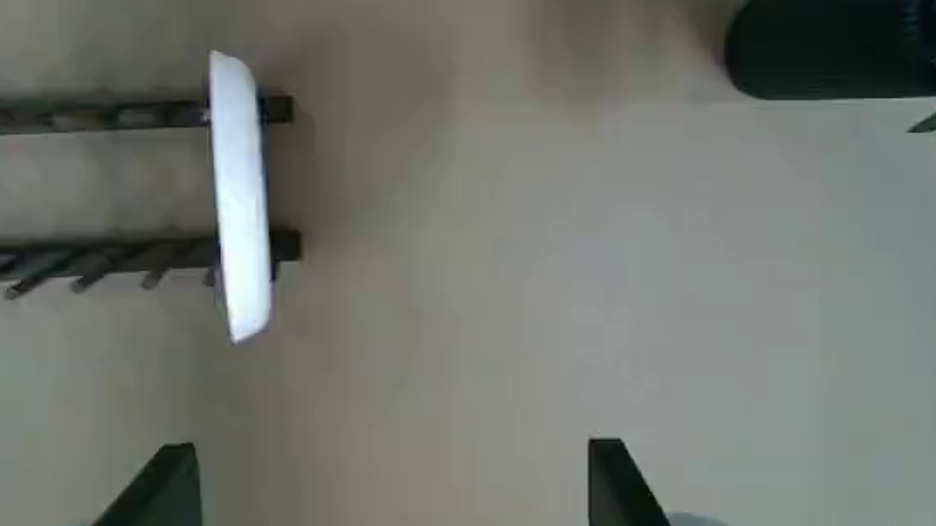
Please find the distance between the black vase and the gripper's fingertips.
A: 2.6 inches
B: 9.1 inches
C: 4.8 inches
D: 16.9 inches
D
